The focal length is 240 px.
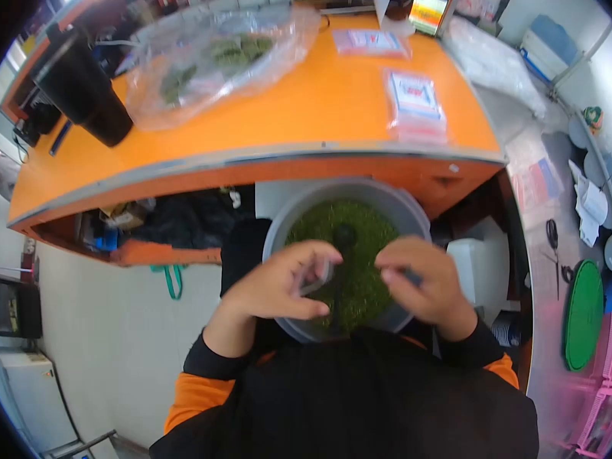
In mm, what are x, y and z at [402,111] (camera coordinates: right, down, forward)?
(120, -151, 253)

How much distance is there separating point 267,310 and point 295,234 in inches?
8.62

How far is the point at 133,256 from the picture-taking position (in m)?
1.009

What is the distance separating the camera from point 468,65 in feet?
1.051

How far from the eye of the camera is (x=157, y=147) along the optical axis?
278 mm

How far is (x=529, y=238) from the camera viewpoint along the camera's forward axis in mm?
249

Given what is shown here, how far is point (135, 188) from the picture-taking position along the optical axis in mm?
292

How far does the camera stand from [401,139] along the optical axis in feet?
0.845

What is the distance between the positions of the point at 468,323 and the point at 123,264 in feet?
4.848

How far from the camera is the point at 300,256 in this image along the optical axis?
0.246 m

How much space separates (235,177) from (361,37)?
12.88 inches

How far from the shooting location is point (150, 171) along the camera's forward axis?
28.5 centimetres

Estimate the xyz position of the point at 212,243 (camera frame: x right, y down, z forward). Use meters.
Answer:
(-0.417, 0.060, 0.991)

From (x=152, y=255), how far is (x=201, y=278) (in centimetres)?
28.7

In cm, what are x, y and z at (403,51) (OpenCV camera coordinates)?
(16.5, -31.6, 30.0)

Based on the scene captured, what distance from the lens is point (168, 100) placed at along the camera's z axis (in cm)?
27.7
